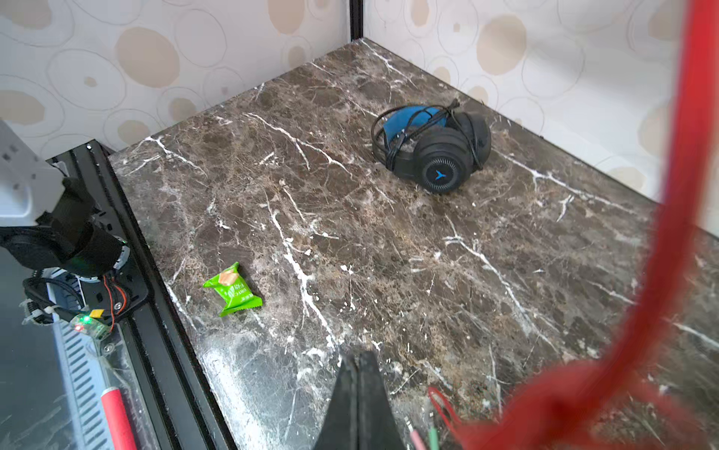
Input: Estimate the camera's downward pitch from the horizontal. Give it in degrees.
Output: 58
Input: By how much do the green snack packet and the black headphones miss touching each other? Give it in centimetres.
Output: 27.8
